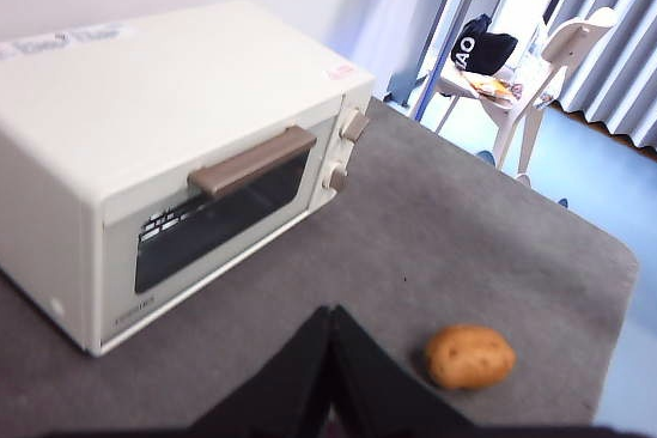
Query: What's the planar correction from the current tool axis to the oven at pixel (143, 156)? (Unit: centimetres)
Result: left: 13.6; down: 2.7
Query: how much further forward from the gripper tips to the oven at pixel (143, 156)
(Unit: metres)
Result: 0.278
